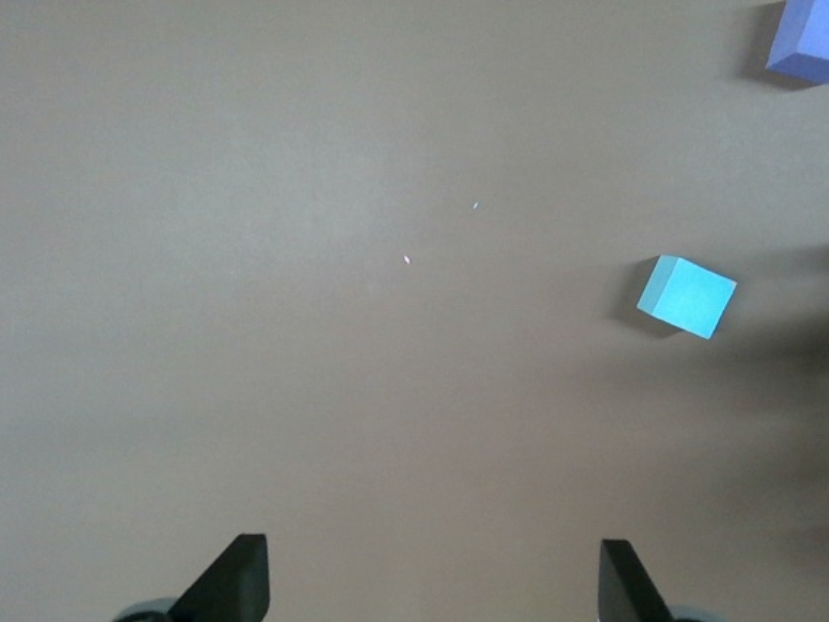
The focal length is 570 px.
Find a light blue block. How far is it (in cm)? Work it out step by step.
Pixel: (687, 295)
Edges: (647, 278), (722, 312)
Size in pixels = sqrt((722 - 647)**2 + (312 - 278)**2) = 82 px
Actual size ~ 8.0 cm
Depth = focal length * actual size / size in pixels = 570 * 8.0 / 82 = 55.6 cm
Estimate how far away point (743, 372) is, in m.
0.601
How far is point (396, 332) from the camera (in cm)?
60.5
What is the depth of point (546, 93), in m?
0.548
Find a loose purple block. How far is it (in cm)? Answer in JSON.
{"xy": [826, 37], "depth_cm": 47.6}
